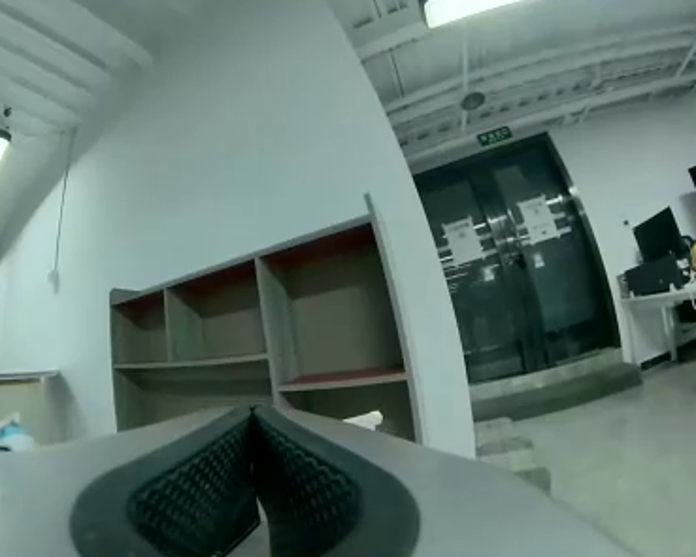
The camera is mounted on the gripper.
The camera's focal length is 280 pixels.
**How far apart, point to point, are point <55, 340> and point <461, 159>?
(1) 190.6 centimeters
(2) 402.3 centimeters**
2

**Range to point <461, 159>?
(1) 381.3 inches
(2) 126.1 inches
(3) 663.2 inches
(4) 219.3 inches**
2

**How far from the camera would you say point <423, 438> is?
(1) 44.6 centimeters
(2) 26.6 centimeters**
1

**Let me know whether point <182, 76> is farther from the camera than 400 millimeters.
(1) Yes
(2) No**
1

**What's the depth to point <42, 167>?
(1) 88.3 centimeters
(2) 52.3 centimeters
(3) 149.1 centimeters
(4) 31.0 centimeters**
3

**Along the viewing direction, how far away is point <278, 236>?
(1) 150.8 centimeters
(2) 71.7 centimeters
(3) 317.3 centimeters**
2

